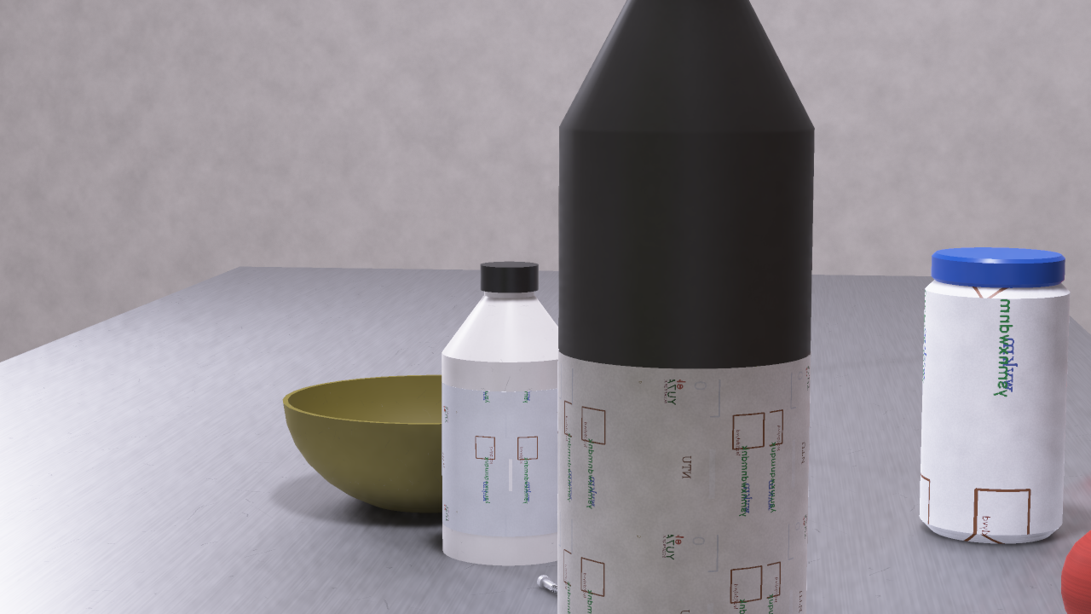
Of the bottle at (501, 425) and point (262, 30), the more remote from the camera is point (262, 30).
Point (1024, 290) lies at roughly 42.8 inches from the camera.
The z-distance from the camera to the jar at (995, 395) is 42.9 inches.
